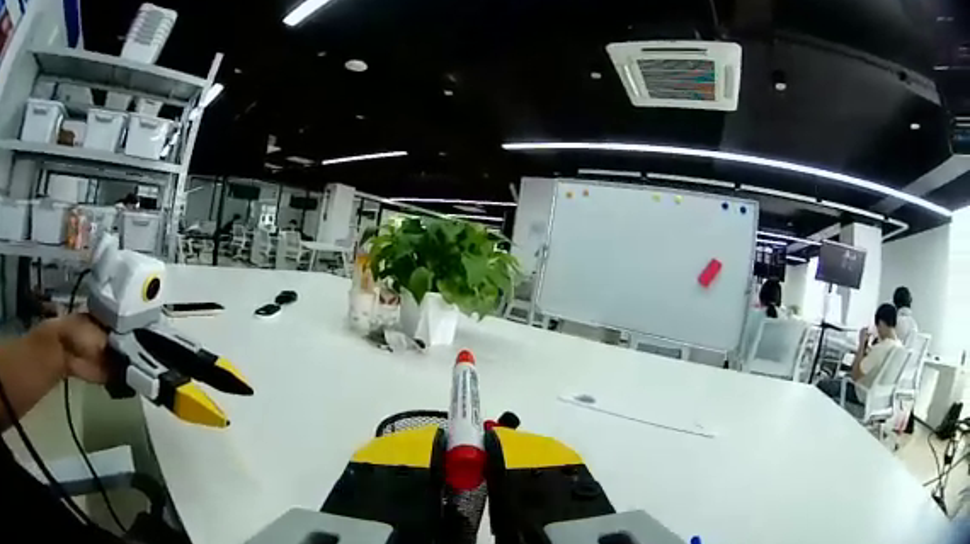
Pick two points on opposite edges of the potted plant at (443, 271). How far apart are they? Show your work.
Actual span ≈ 26.9 cm
Opposite edges: (407, 219), (474, 315)
Apparent span = √((474 - 407)² + (315 - 219)²) = 117 px
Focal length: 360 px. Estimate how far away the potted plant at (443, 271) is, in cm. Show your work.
Depth = focal length · actual span / apparent span = 360 · 26.9 / 117 = 82.8 cm
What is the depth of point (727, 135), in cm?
270.3
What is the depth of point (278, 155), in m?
5.626
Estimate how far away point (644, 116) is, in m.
3.008
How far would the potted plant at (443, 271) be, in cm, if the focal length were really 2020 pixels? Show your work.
Depth = focal length · actual span / apparent span = 2020 · 26.9 / 117 = 464.4 cm
